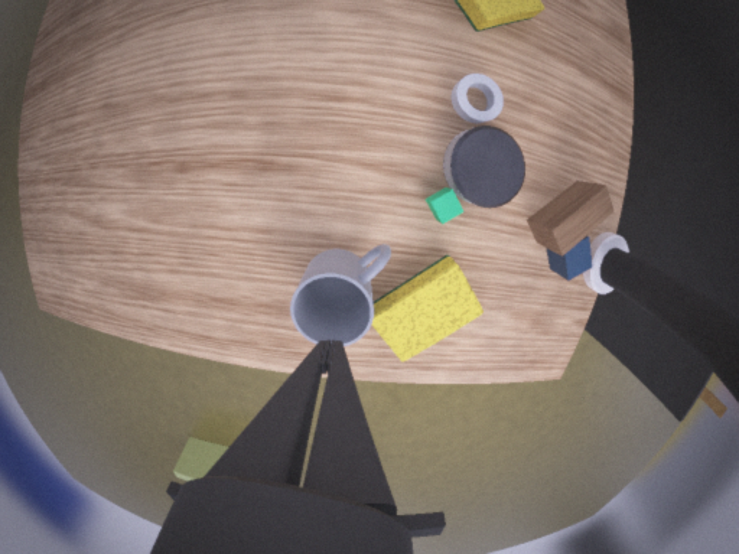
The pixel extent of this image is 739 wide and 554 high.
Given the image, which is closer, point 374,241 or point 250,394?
point 374,241

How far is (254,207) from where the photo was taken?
0.295 m

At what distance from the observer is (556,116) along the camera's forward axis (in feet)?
0.862

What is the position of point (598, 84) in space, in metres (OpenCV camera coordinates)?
(0.307, -0.259, 0.241)

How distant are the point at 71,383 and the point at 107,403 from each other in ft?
1.399

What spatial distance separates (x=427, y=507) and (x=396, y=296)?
87.93 inches

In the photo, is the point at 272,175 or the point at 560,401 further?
the point at 560,401

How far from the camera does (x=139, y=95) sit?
231 mm

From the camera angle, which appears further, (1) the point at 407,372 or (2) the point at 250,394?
(2) the point at 250,394

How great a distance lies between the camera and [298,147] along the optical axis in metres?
0.275

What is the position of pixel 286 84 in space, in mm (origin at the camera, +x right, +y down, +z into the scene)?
(-87, -201, 249)

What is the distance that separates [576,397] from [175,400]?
2275 millimetres

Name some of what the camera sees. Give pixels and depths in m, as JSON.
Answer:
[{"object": "can", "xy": [484, 166], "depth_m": 0.254}, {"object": "block", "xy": [445, 205], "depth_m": 0.276}, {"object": "sponge", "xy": [426, 309], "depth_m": 0.306}, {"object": "mug", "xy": [335, 296], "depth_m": 0.332}]

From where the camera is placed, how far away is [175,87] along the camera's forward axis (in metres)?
0.235

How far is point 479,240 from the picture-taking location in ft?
1.041

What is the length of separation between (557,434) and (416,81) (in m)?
2.114

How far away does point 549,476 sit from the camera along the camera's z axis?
1699 mm

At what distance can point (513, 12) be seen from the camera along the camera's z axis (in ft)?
0.619
